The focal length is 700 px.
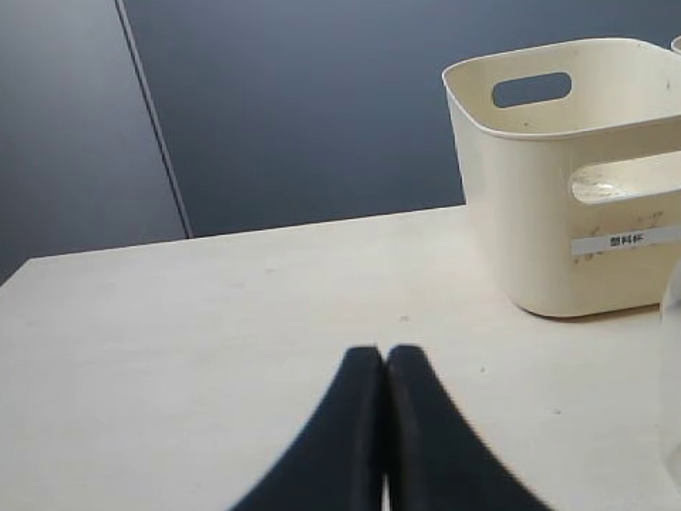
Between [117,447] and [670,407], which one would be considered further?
[117,447]

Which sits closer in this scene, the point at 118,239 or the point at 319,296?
the point at 319,296

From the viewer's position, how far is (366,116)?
1.02 metres

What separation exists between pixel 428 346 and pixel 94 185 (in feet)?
2.40

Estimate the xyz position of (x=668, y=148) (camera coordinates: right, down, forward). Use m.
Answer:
(0.215, -0.070, 0.447)

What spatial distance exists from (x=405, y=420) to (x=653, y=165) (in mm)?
637

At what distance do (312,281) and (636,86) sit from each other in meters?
0.35

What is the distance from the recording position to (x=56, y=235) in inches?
44.09

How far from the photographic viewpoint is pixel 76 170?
107.1 centimetres

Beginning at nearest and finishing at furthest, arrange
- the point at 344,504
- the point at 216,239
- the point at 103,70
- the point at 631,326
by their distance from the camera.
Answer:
the point at 344,504 → the point at 631,326 → the point at 216,239 → the point at 103,70

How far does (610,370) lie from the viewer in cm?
45.9

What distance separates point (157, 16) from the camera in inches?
38.45

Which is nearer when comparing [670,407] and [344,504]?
[344,504]

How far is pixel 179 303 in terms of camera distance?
2.104 feet

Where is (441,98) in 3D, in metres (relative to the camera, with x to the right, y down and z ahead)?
(0.147, -0.228, 1.004)

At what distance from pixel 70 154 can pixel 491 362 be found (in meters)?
0.80

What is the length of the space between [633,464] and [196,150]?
2.702 feet

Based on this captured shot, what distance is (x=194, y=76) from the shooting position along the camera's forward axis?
1.01 meters

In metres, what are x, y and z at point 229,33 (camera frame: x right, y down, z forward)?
(-0.156, -0.313, 0.981)

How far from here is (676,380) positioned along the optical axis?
0.34 m

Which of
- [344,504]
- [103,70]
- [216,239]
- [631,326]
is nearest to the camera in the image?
[344,504]

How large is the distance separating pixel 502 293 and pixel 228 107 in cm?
60.7

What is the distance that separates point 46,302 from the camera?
68.7 centimetres
